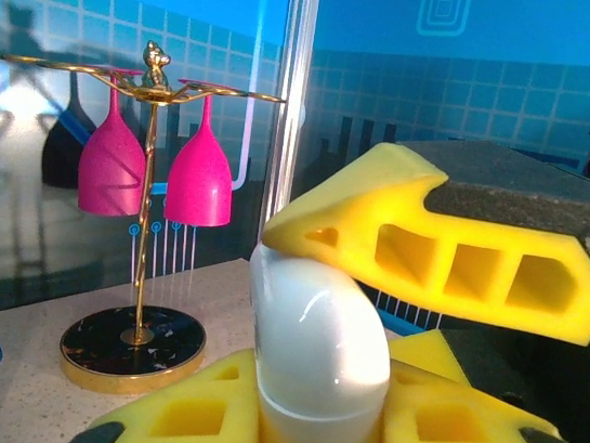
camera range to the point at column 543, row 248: 66 mm
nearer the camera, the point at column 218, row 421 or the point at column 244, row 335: the point at column 218, row 421
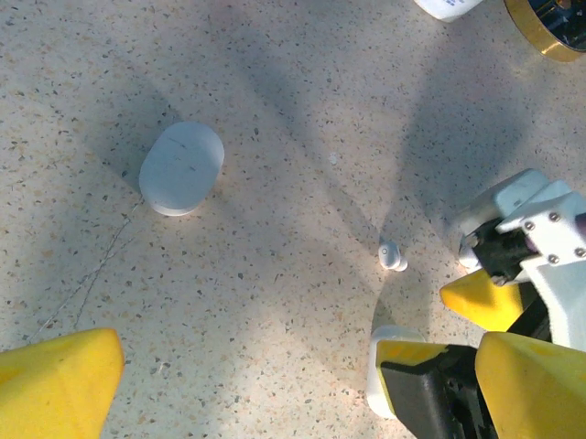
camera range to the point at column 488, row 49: 392 mm
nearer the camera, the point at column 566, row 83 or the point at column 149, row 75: the point at column 149, row 75
